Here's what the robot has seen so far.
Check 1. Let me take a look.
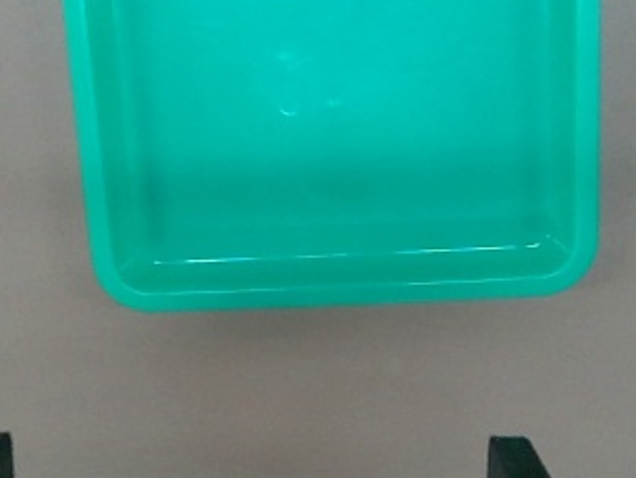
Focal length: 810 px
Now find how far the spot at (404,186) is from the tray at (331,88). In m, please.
0.083 meters or so.
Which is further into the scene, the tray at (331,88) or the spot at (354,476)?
It's the spot at (354,476).
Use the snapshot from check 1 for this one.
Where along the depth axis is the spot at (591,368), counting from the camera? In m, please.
It's about 0.582 meters away.
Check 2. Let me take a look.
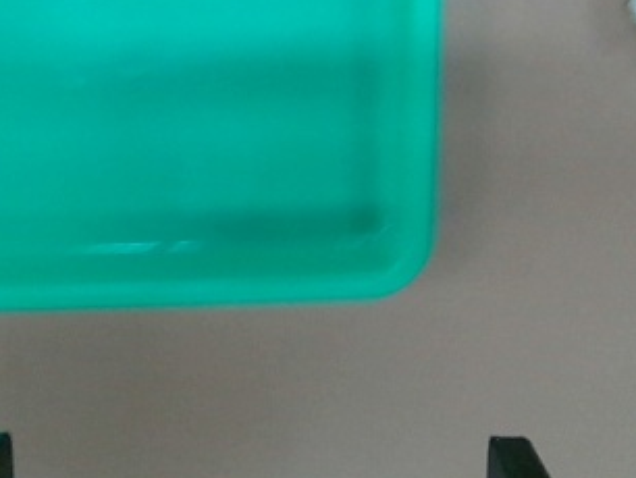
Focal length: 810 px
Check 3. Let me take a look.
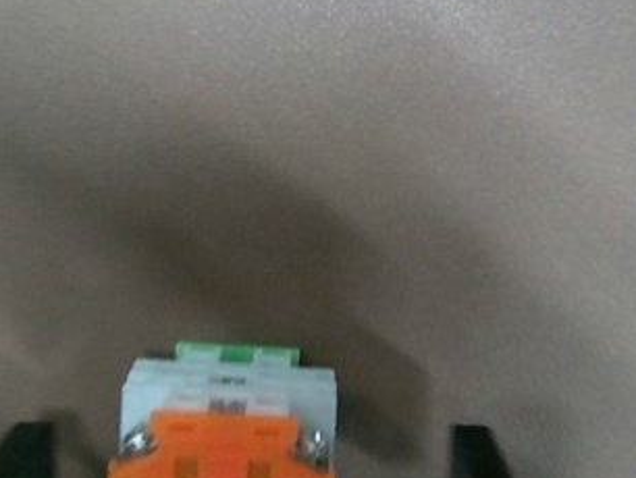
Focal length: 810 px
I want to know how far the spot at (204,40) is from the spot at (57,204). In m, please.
The distance is about 0.042 meters.
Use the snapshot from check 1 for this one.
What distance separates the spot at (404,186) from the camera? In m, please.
0.546 meters from the camera.
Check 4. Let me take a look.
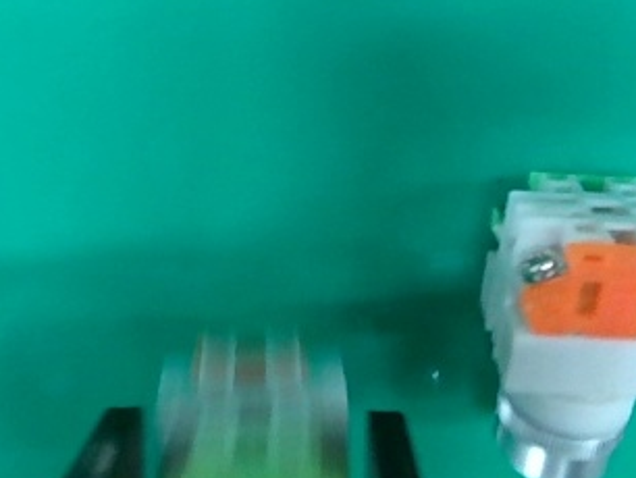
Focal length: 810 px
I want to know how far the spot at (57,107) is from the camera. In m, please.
The depth is 0.163 meters.
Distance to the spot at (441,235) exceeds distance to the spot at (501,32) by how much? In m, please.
0.025 meters farther.
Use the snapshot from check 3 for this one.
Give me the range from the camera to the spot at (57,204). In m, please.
0.151 meters.
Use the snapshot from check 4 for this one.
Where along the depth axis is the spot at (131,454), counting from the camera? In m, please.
The spot at (131,454) sits about 0.157 meters away.
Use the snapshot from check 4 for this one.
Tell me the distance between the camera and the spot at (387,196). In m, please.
0.174 meters, roughly.
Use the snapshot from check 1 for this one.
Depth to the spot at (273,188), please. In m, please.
About 0.549 meters from the camera.
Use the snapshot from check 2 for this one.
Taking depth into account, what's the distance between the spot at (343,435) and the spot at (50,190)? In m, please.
It's about 0.246 meters.
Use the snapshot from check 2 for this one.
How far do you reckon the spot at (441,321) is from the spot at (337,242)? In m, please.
Looks like 0.086 meters.
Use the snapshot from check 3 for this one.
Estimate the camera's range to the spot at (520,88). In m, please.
Somewhere near 0.146 meters.
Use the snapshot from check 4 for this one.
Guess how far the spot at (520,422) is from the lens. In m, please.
It's roughly 0.173 meters from the lens.
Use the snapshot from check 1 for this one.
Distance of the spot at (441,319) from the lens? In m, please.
0.573 meters, roughly.
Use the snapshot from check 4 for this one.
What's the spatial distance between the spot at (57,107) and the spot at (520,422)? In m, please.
It's about 0.116 meters.
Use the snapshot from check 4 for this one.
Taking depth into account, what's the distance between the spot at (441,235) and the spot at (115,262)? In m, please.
approx 0.073 meters
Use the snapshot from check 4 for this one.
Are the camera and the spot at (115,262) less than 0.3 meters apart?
yep
